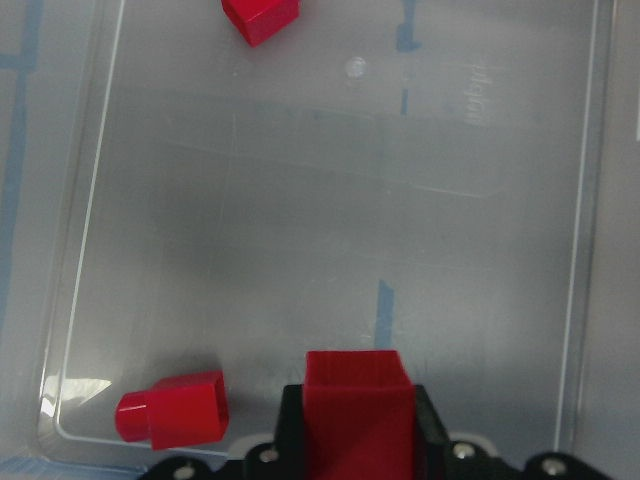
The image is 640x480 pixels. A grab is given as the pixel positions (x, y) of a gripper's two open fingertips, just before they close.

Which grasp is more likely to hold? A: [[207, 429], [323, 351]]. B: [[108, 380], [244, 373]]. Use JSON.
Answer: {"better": "B", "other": "finger_hits_object"}

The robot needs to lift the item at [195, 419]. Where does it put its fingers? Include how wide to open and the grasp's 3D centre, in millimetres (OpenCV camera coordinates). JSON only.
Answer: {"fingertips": [[174, 356], [182, 450]], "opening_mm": 55, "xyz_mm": [-86, 97, 272]}

